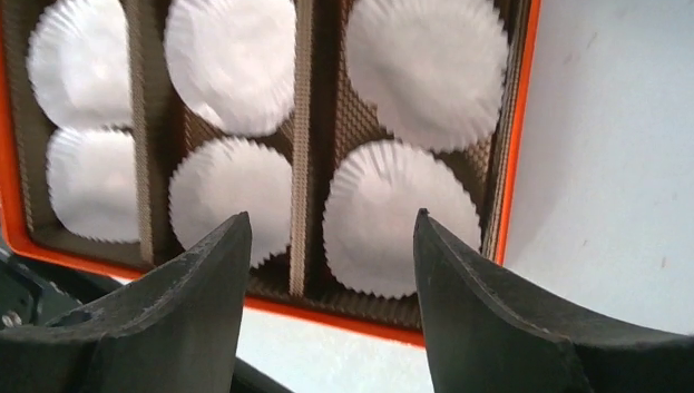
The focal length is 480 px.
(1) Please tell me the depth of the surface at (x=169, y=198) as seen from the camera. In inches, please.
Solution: Roughly 12.2 in from the viewpoint.
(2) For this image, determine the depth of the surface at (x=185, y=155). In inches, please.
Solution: Estimated at 12.3 in.
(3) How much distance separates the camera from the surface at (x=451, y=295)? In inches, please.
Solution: 4.1 in, roughly.
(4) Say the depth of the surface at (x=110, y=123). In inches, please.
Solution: The depth is 12.7 in.
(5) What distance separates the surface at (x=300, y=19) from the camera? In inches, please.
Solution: 9.4 in, roughly.
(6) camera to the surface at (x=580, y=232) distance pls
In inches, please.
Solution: I'd say 10.5 in.
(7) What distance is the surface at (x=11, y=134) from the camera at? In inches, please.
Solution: Approximately 12.0 in.
